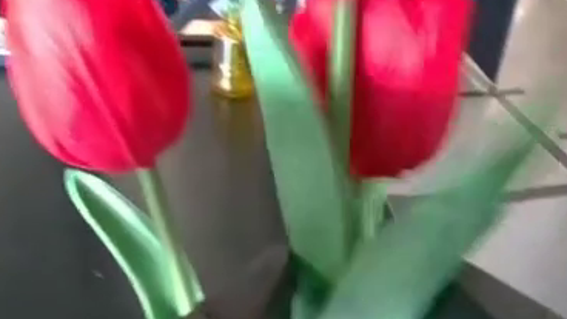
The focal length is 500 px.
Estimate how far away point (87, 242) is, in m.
0.474
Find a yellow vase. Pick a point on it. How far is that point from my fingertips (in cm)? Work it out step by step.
Where the fingertips would meet: at (362, 272), depth ≈ 11.0 cm
Yellow vase: at (231, 71), depth ≈ 69.5 cm
Forward = object depth - fingertip depth = 69.5 - 11.0 = 58.5 cm
Right of the fingertips ≈ -12.8 cm
Down from the fingertips ≈ -17.7 cm
Distance = √(forward² + right² + down²) = √(58.5² + (-12.8)² + (-17.7)²) = 62.4 cm
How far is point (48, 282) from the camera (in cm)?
43.4
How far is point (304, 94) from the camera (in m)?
0.095
